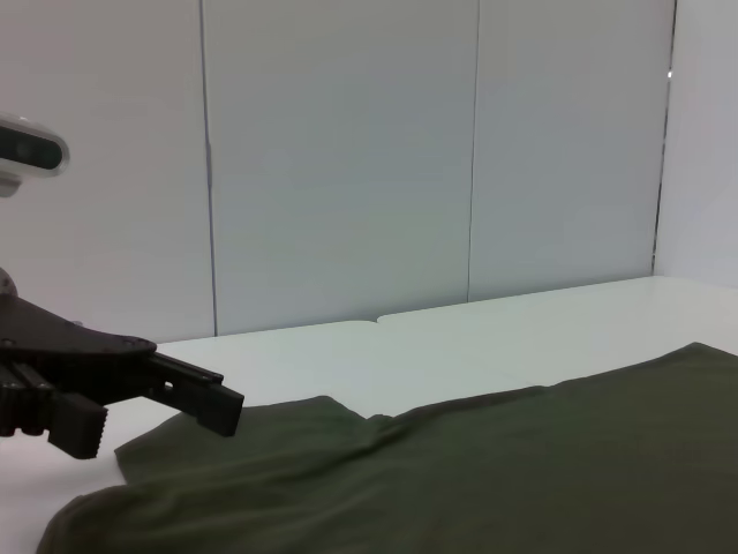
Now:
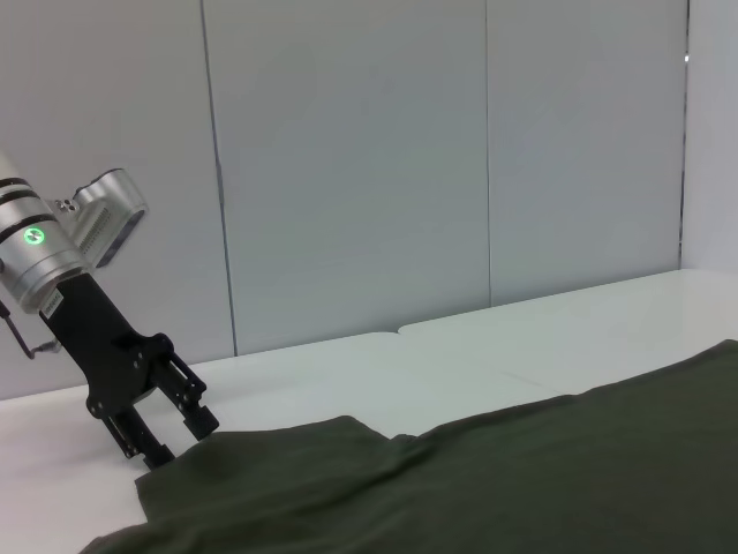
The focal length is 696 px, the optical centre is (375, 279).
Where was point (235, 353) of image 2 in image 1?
[215, 333]
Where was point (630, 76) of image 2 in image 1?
[614, 85]
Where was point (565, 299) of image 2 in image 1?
[540, 298]
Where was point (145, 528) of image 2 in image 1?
[126, 489]
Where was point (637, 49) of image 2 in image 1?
[622, 59]
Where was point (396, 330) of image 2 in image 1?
[375, 319]
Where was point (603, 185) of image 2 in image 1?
[583, 189]
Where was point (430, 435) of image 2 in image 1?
[406, 417]
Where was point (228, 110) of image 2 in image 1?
[221, 92]
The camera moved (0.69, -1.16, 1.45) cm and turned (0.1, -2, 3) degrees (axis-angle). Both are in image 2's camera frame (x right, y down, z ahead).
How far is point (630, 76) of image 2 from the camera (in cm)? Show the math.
In image 1: (614, 85)
Lens distortion: small
Corrected for the turn = (614, 85) rotated by (-0.1, 2, -3) degrees = (631, 71)
Parallax in y = 71 - 76 = -5 px, too small to triangulate
Depth by eye ≈ 106.4 cm
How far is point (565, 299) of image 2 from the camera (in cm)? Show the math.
In image 1: (540, 298)
Lens distortion: small
Corrected for the turn = (540, 298) rotated by (-0.1, 2, -3) degrees = (567, 290)
Parallax in y = 290 - 299 = -9 px, too small to triangulate
Depth by eye ≈ 101.4 cm
